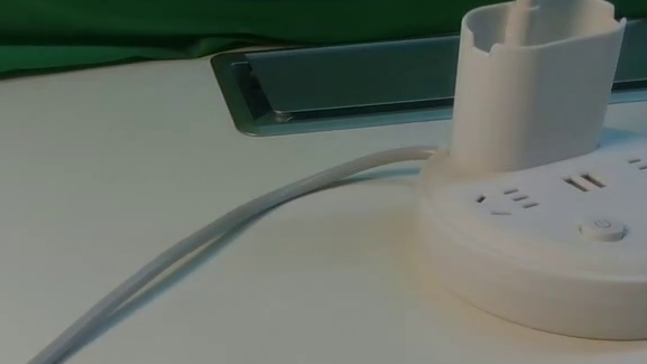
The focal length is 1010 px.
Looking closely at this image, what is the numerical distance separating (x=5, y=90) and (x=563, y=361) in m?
0.36

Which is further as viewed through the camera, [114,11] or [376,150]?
[114,11]

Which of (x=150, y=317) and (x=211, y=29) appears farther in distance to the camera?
(x=211, y=29)

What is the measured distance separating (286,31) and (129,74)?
10.2cm

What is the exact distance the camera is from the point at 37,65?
603 mm

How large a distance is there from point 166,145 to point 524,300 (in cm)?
21.6

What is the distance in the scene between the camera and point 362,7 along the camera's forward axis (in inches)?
25.26

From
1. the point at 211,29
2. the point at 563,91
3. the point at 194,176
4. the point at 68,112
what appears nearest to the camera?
the point at 563,91

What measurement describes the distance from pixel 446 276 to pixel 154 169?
0.543 ft

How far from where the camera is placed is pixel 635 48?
0.63 m

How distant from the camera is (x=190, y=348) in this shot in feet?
1.24

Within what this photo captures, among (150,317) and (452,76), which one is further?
(452,76)

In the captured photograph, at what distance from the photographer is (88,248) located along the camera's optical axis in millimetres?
438

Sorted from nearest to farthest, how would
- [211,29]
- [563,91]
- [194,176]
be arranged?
[563,91], [194,176], [211,29]

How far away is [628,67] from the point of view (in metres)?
0.61

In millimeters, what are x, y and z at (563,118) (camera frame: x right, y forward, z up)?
(99, 440, 26)

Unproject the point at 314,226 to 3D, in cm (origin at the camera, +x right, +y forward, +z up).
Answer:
(-0.4, 45.7, -2.0)

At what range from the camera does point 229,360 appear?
0.37 meters

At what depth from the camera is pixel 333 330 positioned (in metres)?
0.39

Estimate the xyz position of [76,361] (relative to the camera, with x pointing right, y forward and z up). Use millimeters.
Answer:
(-92, 369, -67)

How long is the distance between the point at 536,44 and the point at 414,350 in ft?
0.48

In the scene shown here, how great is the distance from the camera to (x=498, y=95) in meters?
0.43

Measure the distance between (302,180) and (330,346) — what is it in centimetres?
12.6
